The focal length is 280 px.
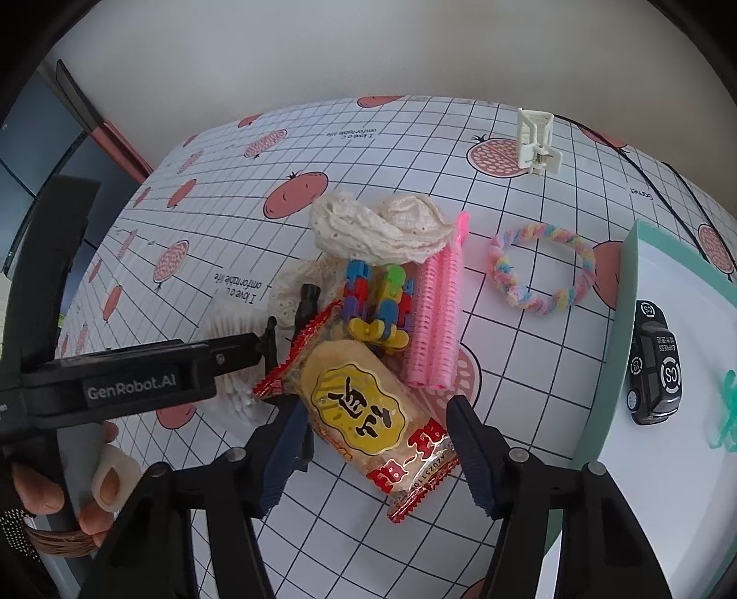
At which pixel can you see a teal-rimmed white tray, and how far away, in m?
(612, 349), 0.117 m

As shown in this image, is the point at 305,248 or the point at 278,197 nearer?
the point at 305,248

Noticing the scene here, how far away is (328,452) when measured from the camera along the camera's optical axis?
0.149 metres

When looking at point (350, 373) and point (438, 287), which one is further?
point (438, 287)

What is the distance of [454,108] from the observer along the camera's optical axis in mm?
250

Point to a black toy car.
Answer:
[655,368]

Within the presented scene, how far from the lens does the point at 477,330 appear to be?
6.07 inches

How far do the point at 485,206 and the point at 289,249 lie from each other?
6.22 inches

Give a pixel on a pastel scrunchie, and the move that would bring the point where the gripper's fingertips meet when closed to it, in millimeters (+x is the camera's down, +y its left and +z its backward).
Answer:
[543,266], offset (-74, -108, -27)

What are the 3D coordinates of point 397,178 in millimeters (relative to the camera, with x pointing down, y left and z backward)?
(-126, -20, -220)

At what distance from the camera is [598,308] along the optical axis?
13.6 centimetres

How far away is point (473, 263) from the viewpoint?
0.559 ft

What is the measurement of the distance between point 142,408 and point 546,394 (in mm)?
189

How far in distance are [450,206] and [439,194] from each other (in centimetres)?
1.6

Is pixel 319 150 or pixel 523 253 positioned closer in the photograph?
pixel 523 253

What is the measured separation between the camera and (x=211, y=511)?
5.0cm

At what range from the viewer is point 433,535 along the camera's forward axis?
0.116m

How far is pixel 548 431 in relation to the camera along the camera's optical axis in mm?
122

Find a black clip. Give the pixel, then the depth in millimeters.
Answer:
[307,301], 140 millimeters

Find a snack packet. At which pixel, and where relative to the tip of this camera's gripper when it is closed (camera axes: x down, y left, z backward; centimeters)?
(364, 405), offset (-0.4, 0.5, 1.9)

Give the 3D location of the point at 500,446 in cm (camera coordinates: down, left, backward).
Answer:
(3.9, -4.0, -7.7)

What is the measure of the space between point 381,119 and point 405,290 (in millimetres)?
265
